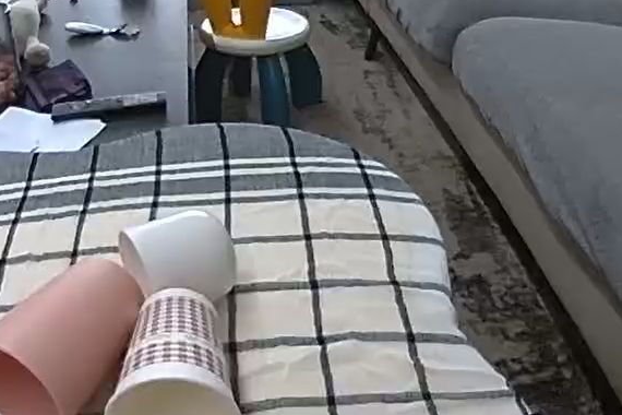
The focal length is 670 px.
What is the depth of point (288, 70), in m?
1.63
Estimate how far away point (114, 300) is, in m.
0.40
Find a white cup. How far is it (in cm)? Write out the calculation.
Location: (189, 248)
Opposite edges: (119, 256), (234, 256)
Size in the image = 234 - 119 = 115 px
Real size ≈ 7.4 cm
Distance = focal length * real size / size in the image = 670 * 7.4 / 115 = 43.1 cm
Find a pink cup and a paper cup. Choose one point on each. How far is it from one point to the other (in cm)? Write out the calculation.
Pink cup: pixel (61, 338), depth ≈ 36.5 cm
Paper cup: pixel (170, 411), depth ≈ 34.6 cm
Offset across the image ≈ 7.2 cm
Depth offset = 36.5 - 34.6 = 1.9 cm
Distance = sqrt(offset across the image^2 + depth offset^2) = sqrt(7.2^2 + 1.9^2) = 7.4 cm
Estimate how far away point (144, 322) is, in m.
0.39
